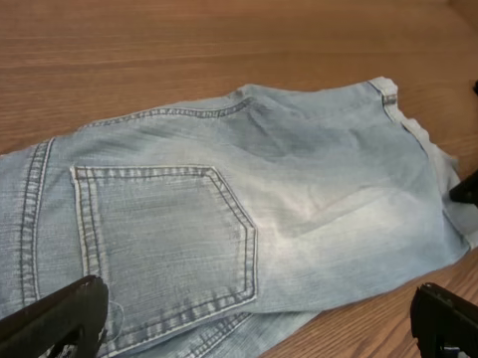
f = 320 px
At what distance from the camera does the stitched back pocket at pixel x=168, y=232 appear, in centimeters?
roughly 24.0 centimeters
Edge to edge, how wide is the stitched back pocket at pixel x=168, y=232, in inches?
roughly 5.0 inches
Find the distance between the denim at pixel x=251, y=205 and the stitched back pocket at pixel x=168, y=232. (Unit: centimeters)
roughly 7.6 centimeters
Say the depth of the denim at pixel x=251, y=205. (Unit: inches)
roughly 11.2 inches
